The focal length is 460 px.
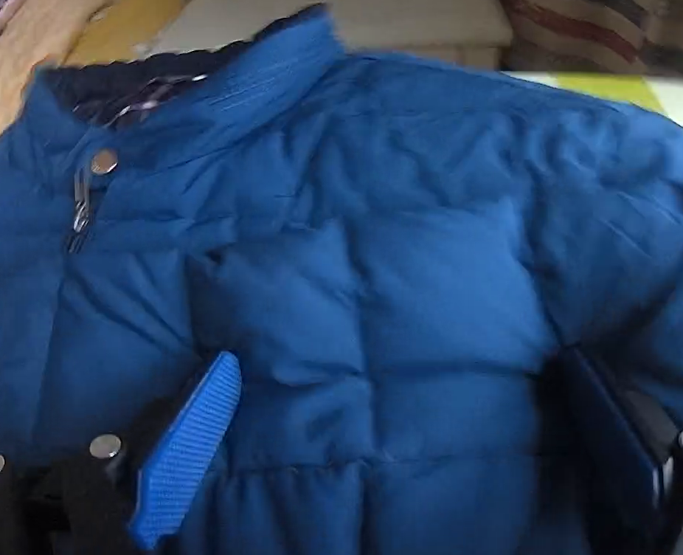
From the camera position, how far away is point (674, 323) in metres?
0.093

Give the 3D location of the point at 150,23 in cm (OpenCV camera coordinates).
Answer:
(-36.5, -44.6, 68.6)

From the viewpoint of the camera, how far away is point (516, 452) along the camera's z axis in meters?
0.097

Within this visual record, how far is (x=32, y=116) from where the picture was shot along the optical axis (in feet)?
0.708

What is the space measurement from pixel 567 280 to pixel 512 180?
0.135 ft

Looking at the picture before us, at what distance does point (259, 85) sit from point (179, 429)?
0.143 m

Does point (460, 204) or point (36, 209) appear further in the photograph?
point (36, 209)

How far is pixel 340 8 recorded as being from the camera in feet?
1.891

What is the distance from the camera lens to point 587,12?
0.473 m

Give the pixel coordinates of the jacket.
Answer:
[405, 204]

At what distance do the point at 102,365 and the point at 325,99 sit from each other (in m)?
0.131

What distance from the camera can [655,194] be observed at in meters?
0.120

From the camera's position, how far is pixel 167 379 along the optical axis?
12.6cm

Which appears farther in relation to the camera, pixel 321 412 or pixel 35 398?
pixel 35 398

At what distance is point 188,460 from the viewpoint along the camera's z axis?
88mm

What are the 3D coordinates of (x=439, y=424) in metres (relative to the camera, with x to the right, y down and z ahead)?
(0.022, 0.035, 0.103)

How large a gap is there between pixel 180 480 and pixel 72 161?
0.179 meters

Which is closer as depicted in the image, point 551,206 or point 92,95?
point 551,206
